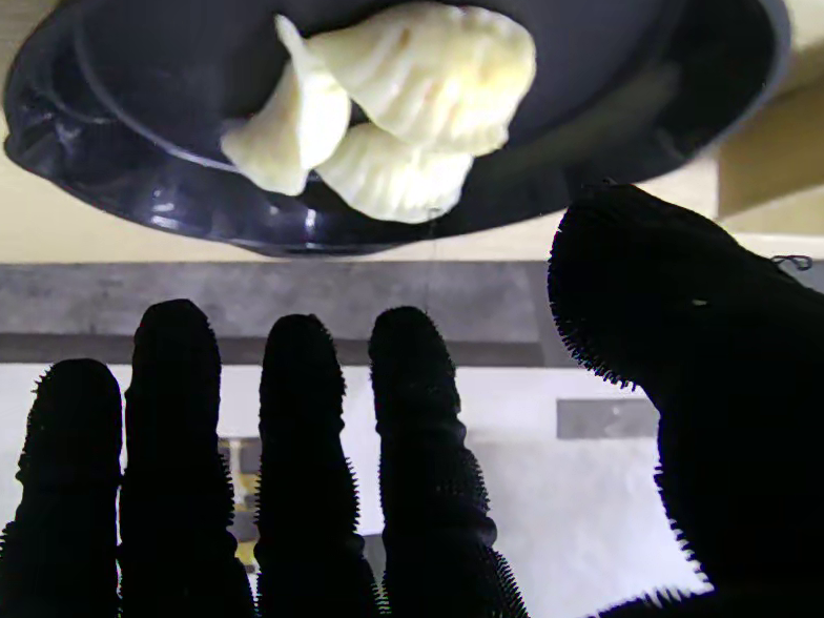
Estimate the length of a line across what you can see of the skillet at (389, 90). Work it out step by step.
Real size ≈ 19.4 cm
Opposite edges: (3, 90), (768, 90)
Size in the image = 768 − 3 = 765 px
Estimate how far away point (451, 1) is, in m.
0.16
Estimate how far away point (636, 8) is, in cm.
16.7
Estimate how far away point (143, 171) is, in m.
0.23
